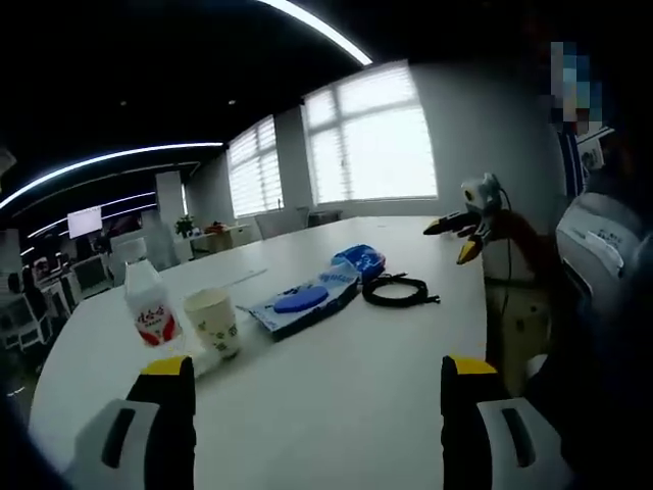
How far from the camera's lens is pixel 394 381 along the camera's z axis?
187 mm

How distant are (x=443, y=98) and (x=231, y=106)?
325.7 cm

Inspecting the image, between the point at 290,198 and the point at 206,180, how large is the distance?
11.523ft

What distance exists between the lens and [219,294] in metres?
0.267

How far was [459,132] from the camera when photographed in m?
1.617

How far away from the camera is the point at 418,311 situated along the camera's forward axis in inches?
12.14

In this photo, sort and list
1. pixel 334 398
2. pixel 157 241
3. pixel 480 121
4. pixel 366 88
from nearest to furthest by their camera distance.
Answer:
pixel 334 398, pixel 157 241, pixel 480 121, pixel 366 88

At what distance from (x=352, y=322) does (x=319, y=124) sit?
10.214ft

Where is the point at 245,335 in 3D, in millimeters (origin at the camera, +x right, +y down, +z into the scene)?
(-120, 116, 304)

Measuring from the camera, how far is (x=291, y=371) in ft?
0.730

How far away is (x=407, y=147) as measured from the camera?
81.37 inches

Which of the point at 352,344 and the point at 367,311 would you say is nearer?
the point at 352,344

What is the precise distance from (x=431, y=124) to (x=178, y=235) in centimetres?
425.0

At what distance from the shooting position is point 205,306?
0.218 meters

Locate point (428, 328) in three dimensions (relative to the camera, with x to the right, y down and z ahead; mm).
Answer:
(145, 95, 263)

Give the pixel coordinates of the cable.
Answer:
[398, 290]

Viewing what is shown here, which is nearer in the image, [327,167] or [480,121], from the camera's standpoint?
[480,121]

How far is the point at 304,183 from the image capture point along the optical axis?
3.084 meters
